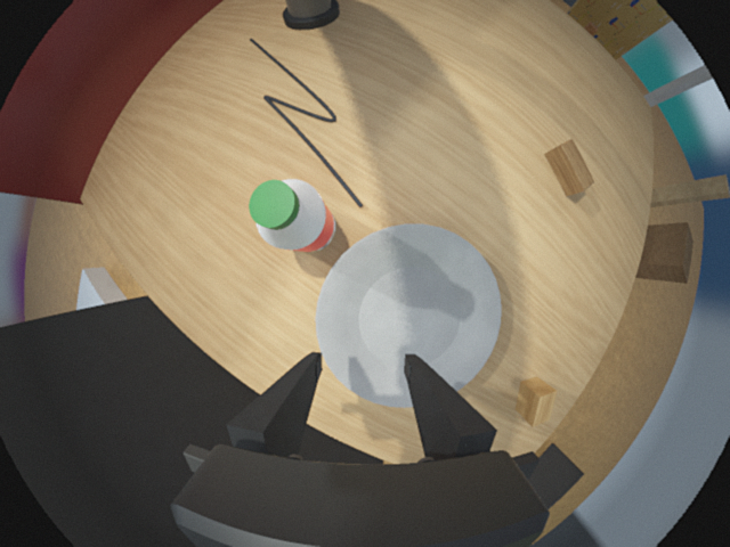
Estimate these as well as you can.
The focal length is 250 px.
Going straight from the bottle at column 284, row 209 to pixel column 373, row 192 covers 0.140 meters.
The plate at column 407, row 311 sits 0.260 meters from the camera.
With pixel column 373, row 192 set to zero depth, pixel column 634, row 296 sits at 0.960 meters.
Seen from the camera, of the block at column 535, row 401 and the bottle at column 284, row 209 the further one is the block.
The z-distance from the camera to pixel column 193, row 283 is 0.259 meters.
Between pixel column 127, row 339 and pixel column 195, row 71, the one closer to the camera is pixel column 195, row 71.
